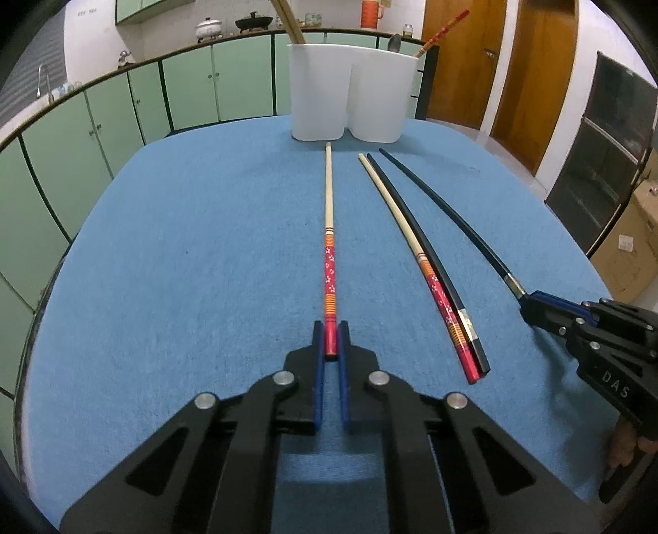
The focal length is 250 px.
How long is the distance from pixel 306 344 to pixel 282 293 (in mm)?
34

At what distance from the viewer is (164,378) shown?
10.1 cm

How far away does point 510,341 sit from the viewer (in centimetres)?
12.3

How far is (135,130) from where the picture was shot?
1.15 meters

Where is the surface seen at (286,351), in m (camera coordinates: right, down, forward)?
(-0.021, 0.040, 0.118)

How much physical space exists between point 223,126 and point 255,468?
41.9cm

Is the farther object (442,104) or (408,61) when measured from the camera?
(442,104)

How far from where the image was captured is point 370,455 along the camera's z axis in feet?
0.29

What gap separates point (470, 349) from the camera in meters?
0.12

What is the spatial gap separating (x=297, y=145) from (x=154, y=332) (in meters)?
0.24

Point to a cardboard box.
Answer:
[633,242]

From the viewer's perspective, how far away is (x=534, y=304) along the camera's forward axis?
0.13 metres

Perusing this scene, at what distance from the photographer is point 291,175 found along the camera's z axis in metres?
0.22

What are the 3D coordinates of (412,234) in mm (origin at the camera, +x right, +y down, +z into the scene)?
(57, -24, 170)

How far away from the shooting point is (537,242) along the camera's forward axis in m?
0.19

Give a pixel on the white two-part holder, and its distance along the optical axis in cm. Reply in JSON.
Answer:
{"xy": [352, 90], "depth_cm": 23.9}

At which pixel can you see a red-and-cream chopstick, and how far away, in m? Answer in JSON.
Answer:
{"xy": [329, 229], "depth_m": 0.172}

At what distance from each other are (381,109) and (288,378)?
11.65 inches

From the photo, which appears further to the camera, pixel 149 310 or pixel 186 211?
pixel 186 211

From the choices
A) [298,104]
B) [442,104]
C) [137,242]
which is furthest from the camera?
[442,104]
